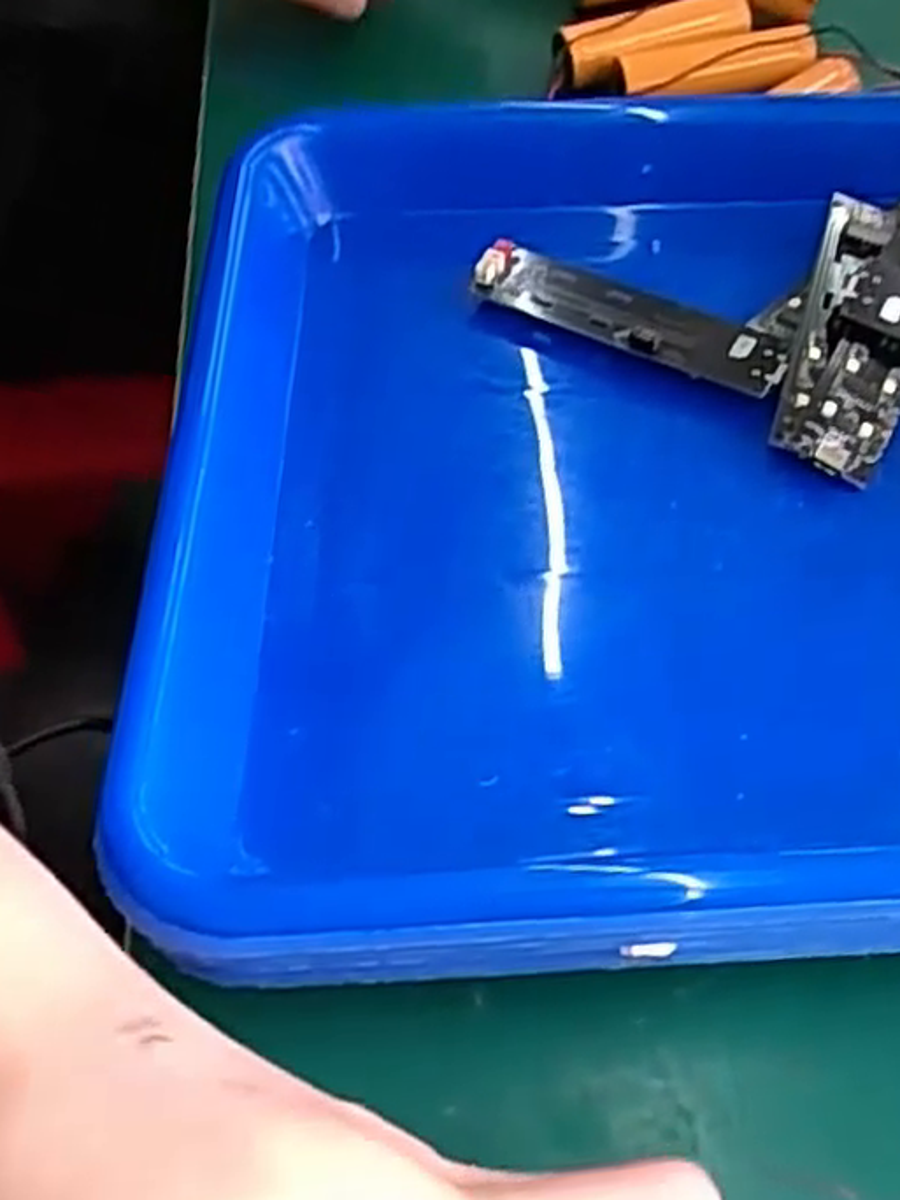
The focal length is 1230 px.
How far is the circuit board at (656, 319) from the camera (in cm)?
34.1
